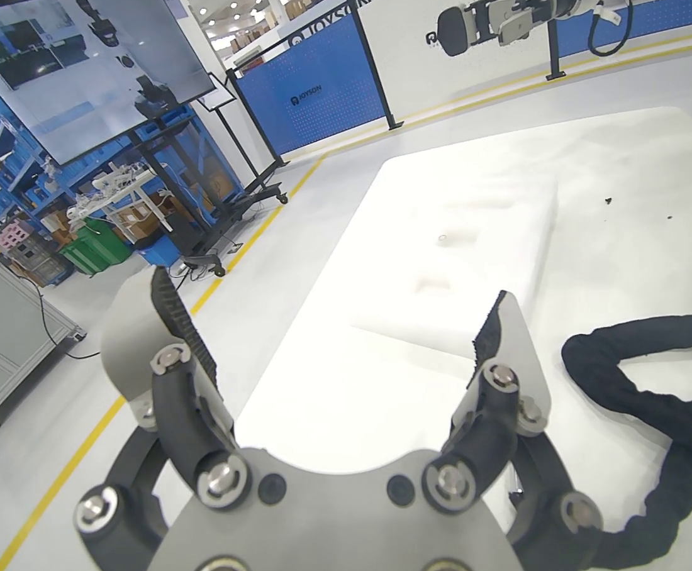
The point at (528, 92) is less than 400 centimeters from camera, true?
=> Yes.
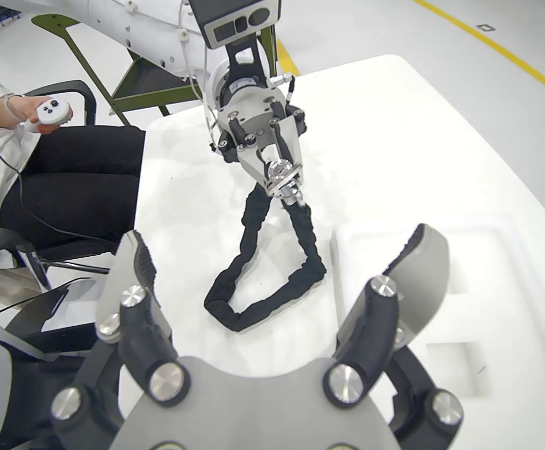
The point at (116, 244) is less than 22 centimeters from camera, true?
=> No.
